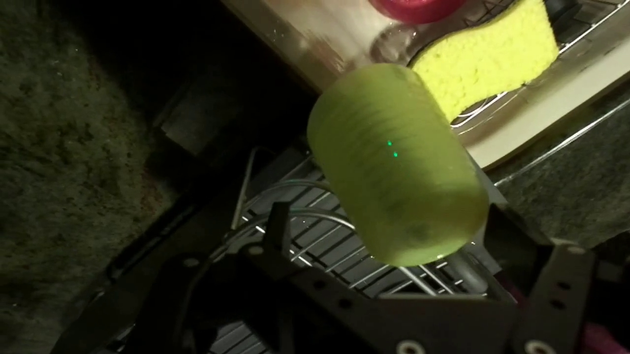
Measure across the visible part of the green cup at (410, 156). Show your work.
Actual size ≈ 6.2 cm
Edges: (339, 199), (452, 131)
Apparent size = √((452 − 339)² + (199 − 131)²) = 132 px
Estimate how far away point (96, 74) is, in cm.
26.0
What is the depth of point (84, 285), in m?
0.382
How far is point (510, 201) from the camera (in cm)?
33.5
